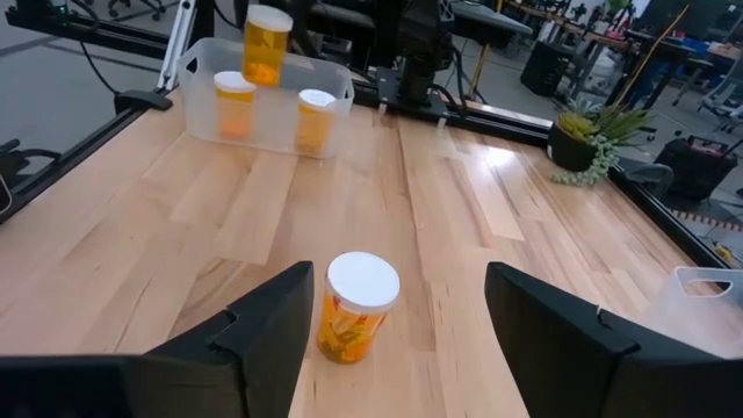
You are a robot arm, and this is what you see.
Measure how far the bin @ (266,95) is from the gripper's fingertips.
39.0 centimeters

